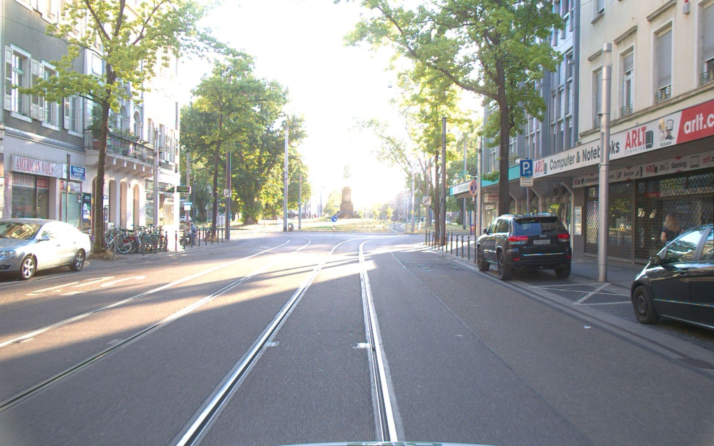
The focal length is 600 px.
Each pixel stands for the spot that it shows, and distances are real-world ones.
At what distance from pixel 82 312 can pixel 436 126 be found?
3219 centimetres

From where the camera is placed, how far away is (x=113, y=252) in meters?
22.8

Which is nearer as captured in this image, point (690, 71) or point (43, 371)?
point (43, 371)

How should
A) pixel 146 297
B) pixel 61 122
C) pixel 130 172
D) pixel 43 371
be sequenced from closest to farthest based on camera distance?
pixel 43 371
pixel 146 297
pixel 61 122
pixel 130 172

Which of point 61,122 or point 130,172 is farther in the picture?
point 130,172

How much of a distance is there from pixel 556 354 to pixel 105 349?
540 cm

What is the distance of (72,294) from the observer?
1237cm

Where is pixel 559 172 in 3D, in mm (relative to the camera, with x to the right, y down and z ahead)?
(7547, -1727, 23038)

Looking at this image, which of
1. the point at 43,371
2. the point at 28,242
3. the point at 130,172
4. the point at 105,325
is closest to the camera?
the point at 43,371

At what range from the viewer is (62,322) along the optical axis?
8.91 metres

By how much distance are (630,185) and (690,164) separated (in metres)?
3.97

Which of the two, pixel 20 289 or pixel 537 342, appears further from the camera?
pixel 20 289

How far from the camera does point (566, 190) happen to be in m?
28.2

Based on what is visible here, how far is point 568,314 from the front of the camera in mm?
10488

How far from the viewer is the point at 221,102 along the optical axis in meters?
42.3

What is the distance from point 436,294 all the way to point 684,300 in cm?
512

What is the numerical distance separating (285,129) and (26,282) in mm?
62048

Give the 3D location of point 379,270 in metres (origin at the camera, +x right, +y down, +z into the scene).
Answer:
(0.53, 1.51, 18.78)

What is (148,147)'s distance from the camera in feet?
116

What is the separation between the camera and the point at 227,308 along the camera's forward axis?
10.4 meters

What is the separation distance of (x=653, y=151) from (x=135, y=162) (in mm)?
27031

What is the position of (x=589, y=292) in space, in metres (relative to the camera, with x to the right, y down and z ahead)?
(5.15, 1.57, 13.62)

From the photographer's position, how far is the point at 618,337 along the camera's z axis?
8.50 meters
